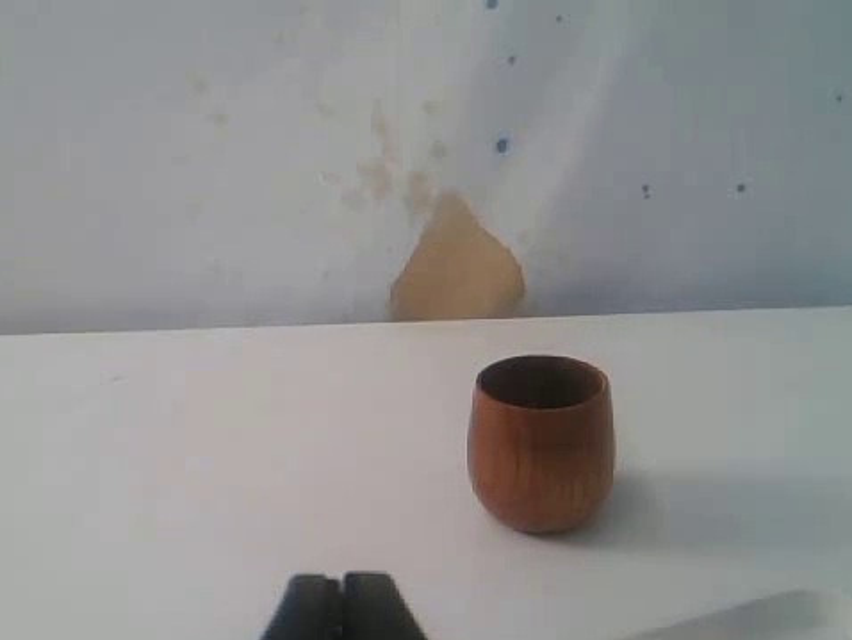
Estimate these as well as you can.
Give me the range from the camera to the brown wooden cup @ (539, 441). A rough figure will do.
Somewhere near 16 in.
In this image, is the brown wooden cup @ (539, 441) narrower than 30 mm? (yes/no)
no
